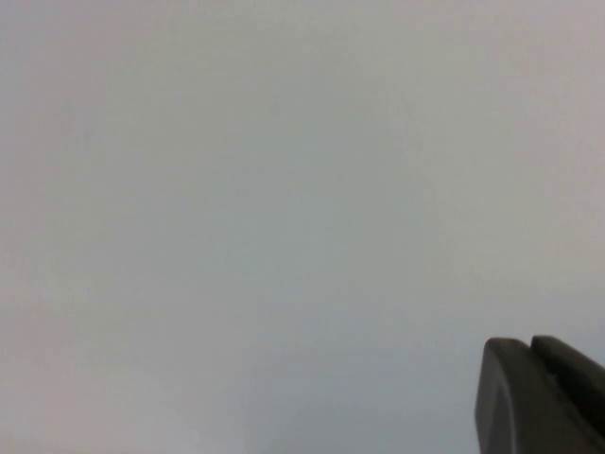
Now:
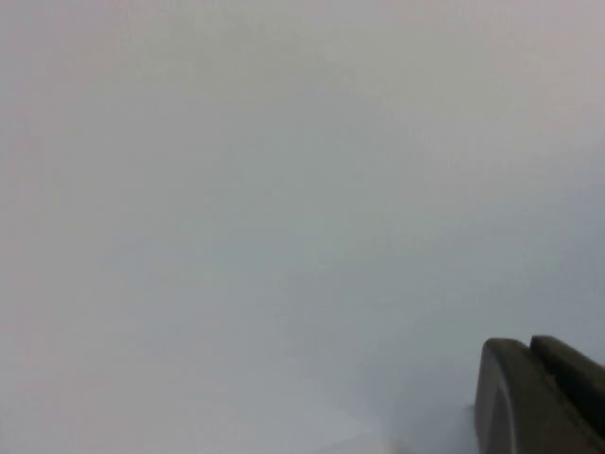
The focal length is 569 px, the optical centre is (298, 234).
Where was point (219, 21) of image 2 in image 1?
[296, 63]
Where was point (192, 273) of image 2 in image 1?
[199, 287]
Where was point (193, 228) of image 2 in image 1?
[213, 244]
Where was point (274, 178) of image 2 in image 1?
[304, 218]
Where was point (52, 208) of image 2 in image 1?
[86, 189]
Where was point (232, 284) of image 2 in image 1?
[234, 308]
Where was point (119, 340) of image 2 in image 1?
[109, 332]
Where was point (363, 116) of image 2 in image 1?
[404, 185]
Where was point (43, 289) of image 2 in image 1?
[52, 264]
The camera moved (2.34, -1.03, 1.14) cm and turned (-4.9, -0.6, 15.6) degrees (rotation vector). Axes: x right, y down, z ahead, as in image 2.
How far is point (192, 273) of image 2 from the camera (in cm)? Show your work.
Same point in image 1: (199, 287)
Lens distortion: small
Without the rotation = (199, 287) rotated by (4.9, 0.6, -15.6) degrees = (217, 262)
Parallax in x = 217 - 192 = 25 px
Pixels from centre = 217 - 298 = -81 px
Depth = (focal length * move right - pixels from centre * move ahead) / parallax = (569 * 2.34 - (-81) * 1.14) / 25 = (1331.46 - (-92.34)) / 25 = 1423.8 / 25 = 57.0 cm
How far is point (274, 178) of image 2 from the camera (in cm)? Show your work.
Same point in image 1: (304, 218)
Lens distortion: small
Without the rotation = (304, 218) rotated by (4.9, 0.6, -15.6) degrees = (299, 168)
Parallax in x = 299 - 274 = 25 px
Pixels from centre = 299 - 298 = 1 px
Depth = (focal length * move right - pixels from centre * move ahead) / parallax = (569 * 2.34 - 1 * 1.14) / 25 = (1331.46 - 1.14) / 25 = 1330.32 / 25 = 53.2 cm
